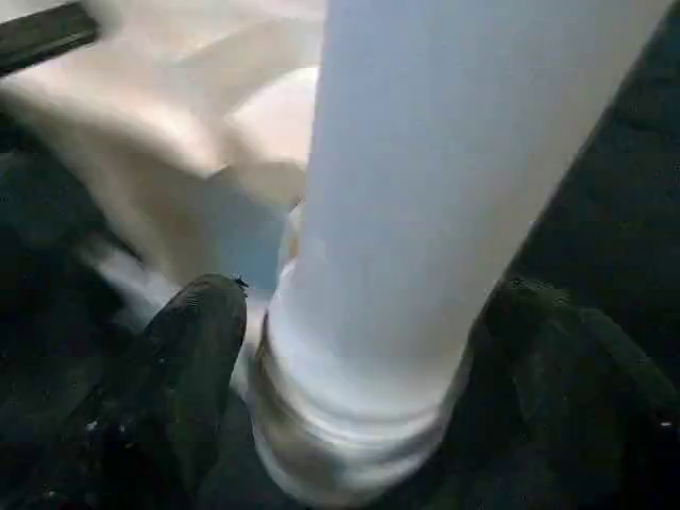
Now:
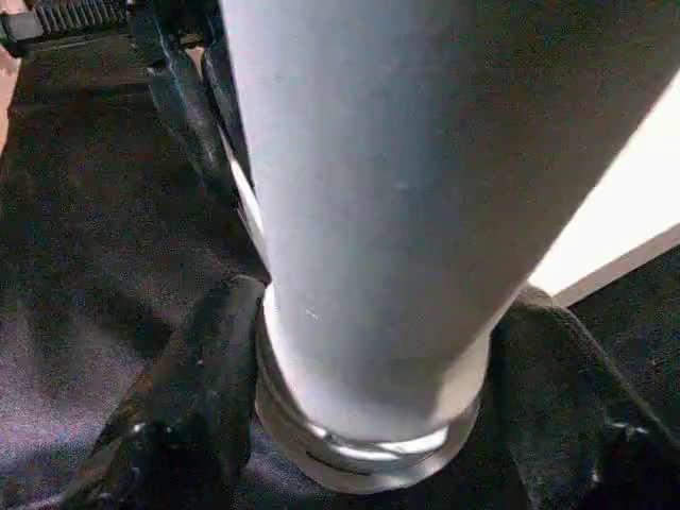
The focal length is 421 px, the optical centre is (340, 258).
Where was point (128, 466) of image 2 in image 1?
on the gripper
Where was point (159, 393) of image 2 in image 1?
on the gripper
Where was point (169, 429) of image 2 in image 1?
on the gripper
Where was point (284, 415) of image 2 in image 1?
on the gripper
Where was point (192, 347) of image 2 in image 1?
on the gripper
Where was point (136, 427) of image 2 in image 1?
on the gripper
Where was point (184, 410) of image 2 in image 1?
on the gripper
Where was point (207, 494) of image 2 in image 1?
on the gripper
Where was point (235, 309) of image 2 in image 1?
on the gripper
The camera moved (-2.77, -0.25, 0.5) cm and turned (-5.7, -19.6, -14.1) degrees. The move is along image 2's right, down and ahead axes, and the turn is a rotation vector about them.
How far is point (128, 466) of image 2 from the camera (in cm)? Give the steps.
Match in image 1: it moves with the camera, so can't triangulate
Estimated depth: about 5.3 cm
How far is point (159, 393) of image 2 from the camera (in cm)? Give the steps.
Match in image 1: it moves with the camera, so can't triangulate
Estimated depth: about 6.2 cm
